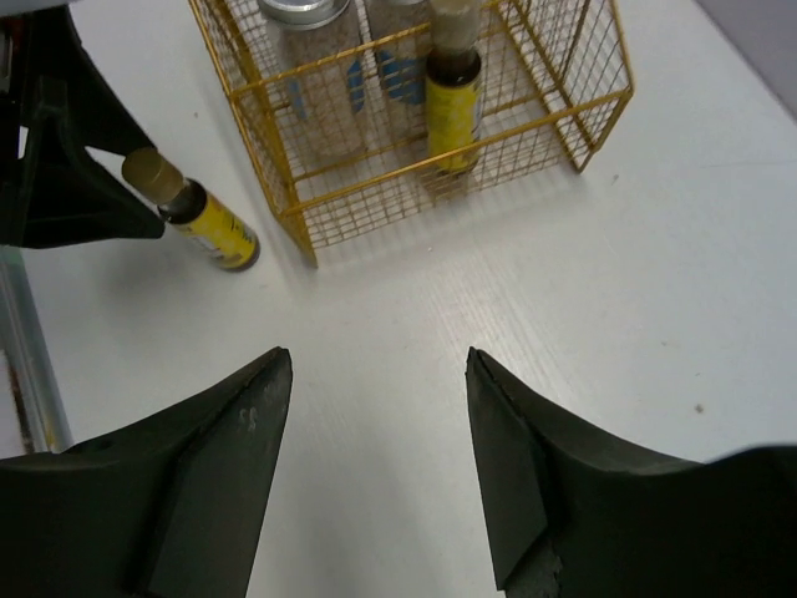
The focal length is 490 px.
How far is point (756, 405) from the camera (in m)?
0.379
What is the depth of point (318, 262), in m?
0.440
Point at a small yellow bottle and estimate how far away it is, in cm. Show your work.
Location: (189, 208)
Endpoints: (175, 227), (206, 191)
Apparent size = √((206 - 175)² + (227 - 191)²) = 48 px
Actual size ≈ 3.4 cm
Distance from the camera = focal length · actual size / apparent size = 490 · 3.4 / 48 = 34.7 cm
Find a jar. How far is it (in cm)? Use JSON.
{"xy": [308, 30], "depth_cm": 29.1}
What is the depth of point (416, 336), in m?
0.416
